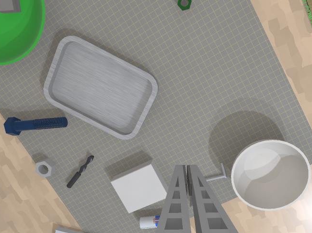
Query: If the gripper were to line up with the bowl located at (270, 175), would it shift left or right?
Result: right
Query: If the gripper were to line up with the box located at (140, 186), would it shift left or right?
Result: left
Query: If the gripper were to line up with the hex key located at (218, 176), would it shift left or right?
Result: right
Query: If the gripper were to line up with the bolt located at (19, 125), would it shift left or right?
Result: left
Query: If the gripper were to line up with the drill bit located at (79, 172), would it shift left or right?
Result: left
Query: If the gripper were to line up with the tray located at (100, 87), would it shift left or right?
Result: left
